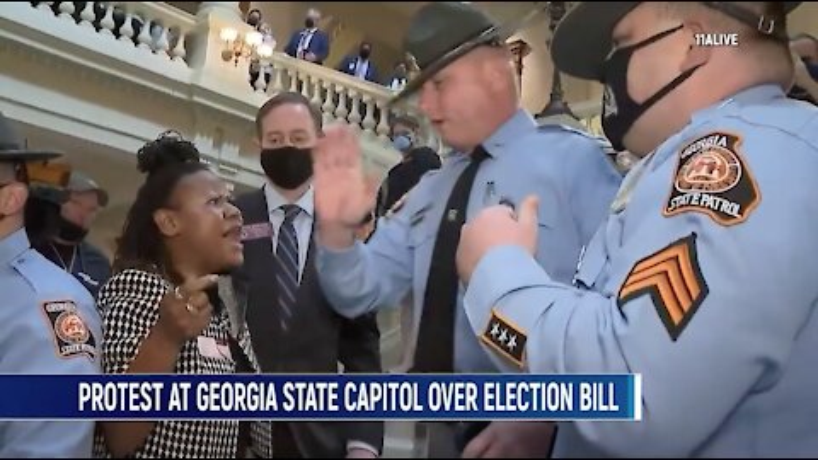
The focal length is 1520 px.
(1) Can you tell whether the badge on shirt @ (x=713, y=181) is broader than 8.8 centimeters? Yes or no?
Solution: Yes
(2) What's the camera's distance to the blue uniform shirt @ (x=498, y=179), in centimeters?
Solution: 212.2 centimeters
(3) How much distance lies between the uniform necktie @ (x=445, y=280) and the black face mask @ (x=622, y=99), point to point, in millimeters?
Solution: 349 millimeters
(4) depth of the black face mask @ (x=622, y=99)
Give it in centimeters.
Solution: 209.9 centimeters
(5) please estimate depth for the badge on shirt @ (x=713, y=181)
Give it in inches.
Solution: 75.5 inches
